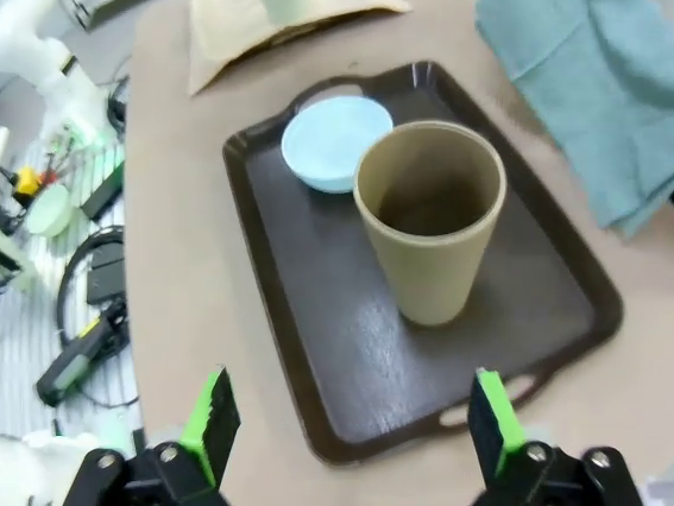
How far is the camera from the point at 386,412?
33.1cm

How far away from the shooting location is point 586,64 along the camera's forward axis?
35.0cm

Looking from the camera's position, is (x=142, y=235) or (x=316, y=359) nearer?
(x=316, y=359)

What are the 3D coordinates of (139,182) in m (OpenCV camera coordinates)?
(-0.264, -0.095, 0.532)

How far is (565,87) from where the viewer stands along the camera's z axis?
376 mm

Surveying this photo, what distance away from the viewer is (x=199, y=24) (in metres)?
0.675

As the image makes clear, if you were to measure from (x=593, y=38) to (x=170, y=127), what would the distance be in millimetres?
546

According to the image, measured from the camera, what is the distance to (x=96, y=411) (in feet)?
1.765

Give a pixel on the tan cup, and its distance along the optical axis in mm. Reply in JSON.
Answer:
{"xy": [429, 217], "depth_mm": 322}

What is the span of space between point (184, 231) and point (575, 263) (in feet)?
1.345

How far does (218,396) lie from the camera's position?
12.0 centimetres

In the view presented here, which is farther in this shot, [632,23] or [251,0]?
[251,0]

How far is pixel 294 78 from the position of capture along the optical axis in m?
0.561

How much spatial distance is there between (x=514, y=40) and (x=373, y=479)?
448 mm

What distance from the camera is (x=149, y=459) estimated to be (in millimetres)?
90

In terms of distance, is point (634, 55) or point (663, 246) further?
point (663, 246)

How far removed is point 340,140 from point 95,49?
11.022 feet

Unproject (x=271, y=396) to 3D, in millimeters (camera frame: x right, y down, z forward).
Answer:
(-58, 125, 360)

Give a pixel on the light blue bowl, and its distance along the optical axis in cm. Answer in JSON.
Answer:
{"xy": [337, 143], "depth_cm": 41.3}
